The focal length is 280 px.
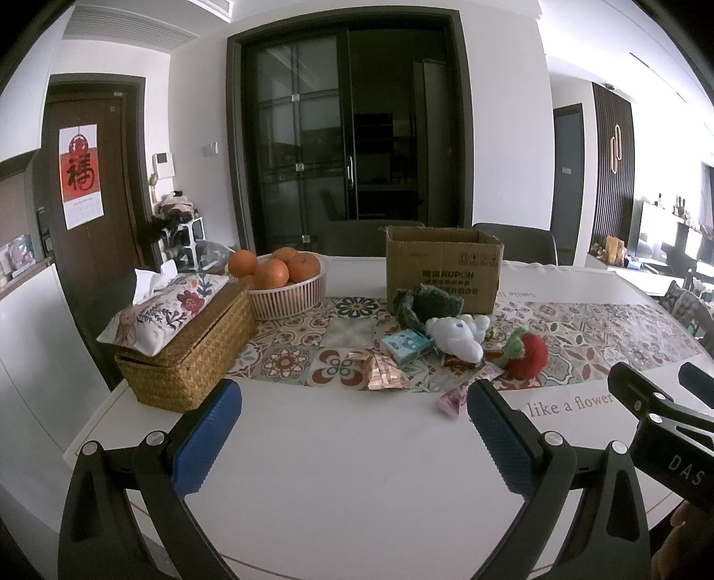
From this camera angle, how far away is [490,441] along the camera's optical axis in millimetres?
84

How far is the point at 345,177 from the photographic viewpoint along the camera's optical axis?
166.0 cm

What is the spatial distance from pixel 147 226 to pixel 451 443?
2.133 meters

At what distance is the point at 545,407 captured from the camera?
1.013 ft

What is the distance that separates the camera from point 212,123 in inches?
57.39

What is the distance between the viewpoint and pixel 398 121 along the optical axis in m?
1.521

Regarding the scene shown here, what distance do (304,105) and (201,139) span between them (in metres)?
0.799

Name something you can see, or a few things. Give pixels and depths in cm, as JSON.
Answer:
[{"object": "open cardboard box", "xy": [444, 268], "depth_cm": 51.0}, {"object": "teal packet", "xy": [406, 346], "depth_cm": 42.7}, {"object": "wicker tissue box", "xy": [188, 353], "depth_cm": 32.4}, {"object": "red plush strawberry", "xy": [529, 355], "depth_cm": 35.1}, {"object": "dark green plush", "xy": [426, 304], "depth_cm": 49.5}, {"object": "foil wrapper", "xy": [384, 377], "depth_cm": 37.5}]

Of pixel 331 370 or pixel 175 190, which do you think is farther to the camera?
pixel 175 190

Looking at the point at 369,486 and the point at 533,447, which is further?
the point at 369,486

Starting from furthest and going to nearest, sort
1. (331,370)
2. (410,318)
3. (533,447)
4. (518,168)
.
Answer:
(518,168)
(410,318)
(331,370)
(533,447)

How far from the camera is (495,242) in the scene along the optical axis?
0.521 m

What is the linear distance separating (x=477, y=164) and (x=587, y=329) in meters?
1.325

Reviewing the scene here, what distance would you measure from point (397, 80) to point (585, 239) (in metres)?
2.568

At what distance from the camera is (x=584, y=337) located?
435mm

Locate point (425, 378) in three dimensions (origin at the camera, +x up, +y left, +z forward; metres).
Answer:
(-0.114, -0.110, 0.398)

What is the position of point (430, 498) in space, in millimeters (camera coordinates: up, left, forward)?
(-207, -82, 229)

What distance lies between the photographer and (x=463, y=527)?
19.1cm
